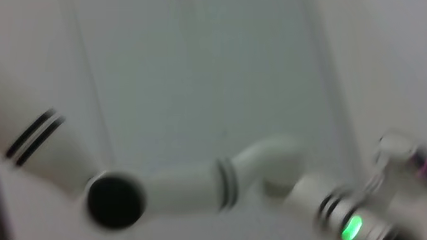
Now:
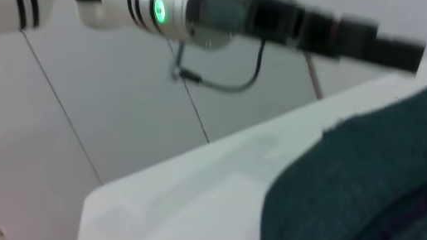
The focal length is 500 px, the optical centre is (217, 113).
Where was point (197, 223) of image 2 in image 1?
out of view
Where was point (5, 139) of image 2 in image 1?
out of view
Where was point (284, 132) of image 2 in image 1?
out of view
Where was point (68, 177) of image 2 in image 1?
out of view
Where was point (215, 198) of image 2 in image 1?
out of view
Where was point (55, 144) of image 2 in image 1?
out of view
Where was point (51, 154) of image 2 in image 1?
out of view
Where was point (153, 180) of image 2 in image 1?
out of view
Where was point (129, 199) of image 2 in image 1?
out of view
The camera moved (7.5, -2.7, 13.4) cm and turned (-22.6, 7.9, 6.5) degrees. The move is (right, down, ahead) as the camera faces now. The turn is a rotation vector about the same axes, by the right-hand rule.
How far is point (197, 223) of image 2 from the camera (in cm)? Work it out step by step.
In image 1: out of view, so can't triangulate
Depth by eye ≈ 57.1 cm
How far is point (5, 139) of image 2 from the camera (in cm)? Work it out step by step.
In image 1: out of view, so can't triangulate
Depth by eye ≈ 143.7 cm
